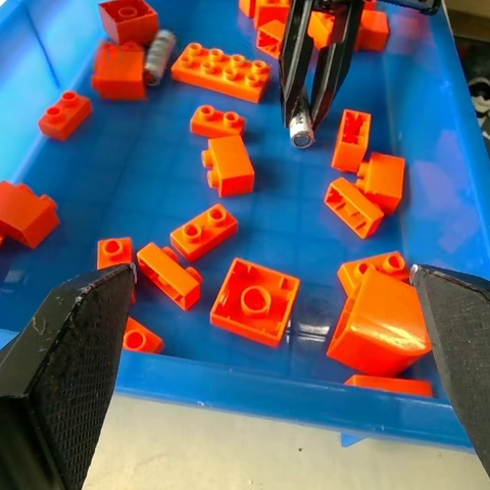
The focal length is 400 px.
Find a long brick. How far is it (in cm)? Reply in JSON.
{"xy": [223, 74], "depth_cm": 25.5}
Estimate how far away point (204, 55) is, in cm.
26.7
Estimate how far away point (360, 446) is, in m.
0.16
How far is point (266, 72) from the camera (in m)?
0.26
